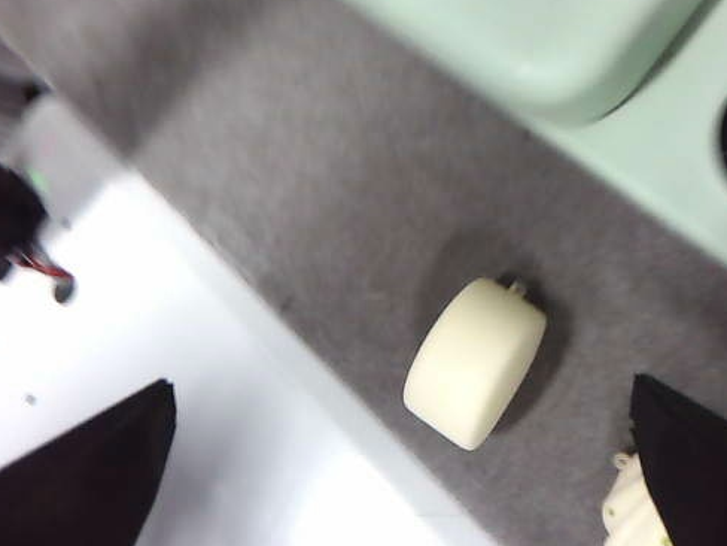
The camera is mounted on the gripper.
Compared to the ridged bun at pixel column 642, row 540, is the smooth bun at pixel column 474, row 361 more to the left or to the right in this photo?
left
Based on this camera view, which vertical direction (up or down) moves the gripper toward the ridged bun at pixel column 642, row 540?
down
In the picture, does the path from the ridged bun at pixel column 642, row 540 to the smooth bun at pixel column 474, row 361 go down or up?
up
